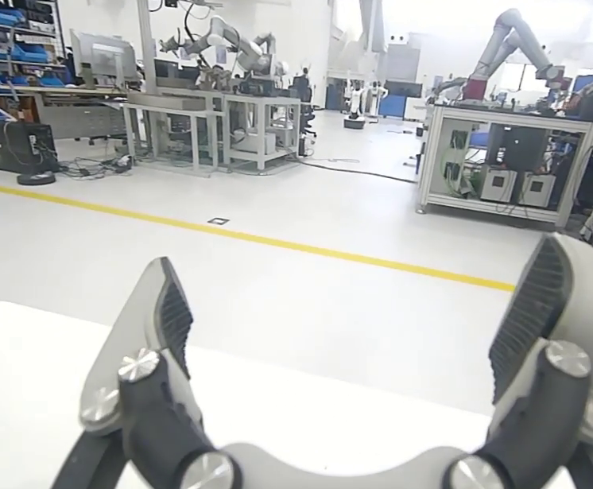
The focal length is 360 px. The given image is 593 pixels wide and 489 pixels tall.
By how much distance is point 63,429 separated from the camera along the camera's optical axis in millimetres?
363

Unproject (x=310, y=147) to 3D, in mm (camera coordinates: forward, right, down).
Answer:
(5250, 256, -1450)

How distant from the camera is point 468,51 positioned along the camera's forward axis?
229.43 inches

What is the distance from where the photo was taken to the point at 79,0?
5488 millimetres

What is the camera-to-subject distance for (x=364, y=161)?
474.7 centimetres

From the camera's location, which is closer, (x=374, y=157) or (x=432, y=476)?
(x=432, y=476)

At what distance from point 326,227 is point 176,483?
2.570 m

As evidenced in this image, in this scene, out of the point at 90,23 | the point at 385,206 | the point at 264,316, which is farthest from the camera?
the point at 90,23

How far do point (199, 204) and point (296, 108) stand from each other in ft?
7.123

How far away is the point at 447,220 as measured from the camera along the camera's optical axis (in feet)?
9.263

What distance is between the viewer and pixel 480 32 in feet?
18.710

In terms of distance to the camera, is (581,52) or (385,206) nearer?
(385,206)

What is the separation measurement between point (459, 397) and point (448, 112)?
2.305m

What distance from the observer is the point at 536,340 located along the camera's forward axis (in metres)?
0.069

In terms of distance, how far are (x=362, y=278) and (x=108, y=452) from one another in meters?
1.946

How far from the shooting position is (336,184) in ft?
12.220

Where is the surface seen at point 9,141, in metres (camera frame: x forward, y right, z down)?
(3.233, -2.284, -0.853)

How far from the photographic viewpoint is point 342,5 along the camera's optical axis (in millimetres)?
6009

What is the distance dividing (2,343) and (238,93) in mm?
3847

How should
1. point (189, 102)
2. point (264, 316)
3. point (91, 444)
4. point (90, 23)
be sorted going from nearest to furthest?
point (91, 444), point (264, 316), point (189, 102), point (90, 23)

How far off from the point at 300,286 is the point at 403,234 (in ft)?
3.436

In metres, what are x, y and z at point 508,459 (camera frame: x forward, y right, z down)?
(0.055, 0.035, 0.036)

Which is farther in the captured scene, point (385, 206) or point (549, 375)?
point (385, 206)
